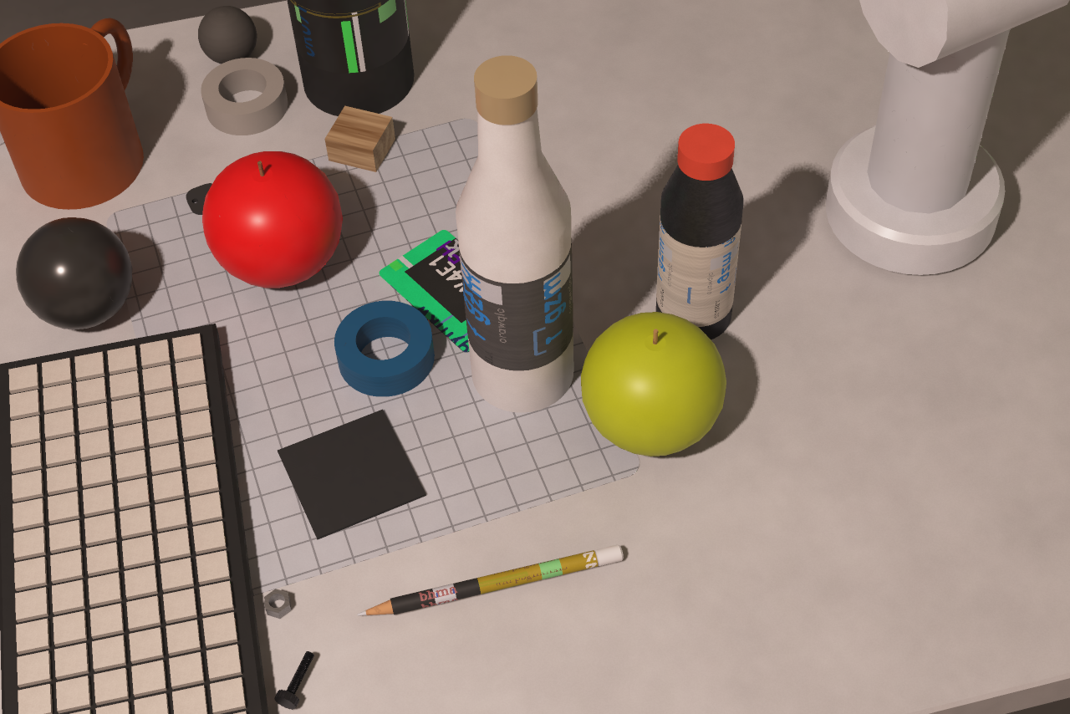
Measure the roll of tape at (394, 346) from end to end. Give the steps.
True size ≈ 5.6 cm
Edges: (336, 355), (432, 341)
Apparent size = √((432 − 336)² + (355 − 341)²) = 97 px
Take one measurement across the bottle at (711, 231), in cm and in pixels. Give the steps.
True size ≈ 4.4 cm
Edges: (660, 227), (740, 234)
Apparent size = √((740 − 660)² + (234 − 227)²) = 80 px
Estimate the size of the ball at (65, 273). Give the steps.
True size ≈ 6.5 cm
Edges: (16, 273), (131, 273)
Apparent size = 131 − 16 = 115 px
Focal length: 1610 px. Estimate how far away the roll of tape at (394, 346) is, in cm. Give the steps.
Distance from the camera = focal length × true size / apparent size = 1610 × 5.6 / 97 = 92.9 cm
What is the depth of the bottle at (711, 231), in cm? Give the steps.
Distance from the camera = focal length × true size / apparent size = 1610 × 4.4 / 80 = 88.6 cm
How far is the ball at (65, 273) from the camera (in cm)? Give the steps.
Distance from the camera = focal length × true size / apparent size = 1610 × 6.5 / 115 = 91.0 cm
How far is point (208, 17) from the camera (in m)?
1.092
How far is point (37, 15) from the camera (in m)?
2.273
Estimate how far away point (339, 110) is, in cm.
107.8
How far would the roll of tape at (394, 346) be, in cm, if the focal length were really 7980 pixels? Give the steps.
Distance from the camera = focal length × true size / apparent size = 7980 × 5.6 / 97 = 460.7 cm
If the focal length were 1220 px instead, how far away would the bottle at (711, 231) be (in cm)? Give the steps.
Distance from the camera = focal length × true size / apparent size = 1220 × 4.4 / 80 = 67.1 cm
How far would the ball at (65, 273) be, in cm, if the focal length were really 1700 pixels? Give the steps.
Distance from the camera = focal length × true size / apparent size = 1700 × 6.5 / 115 = 96.1 cm
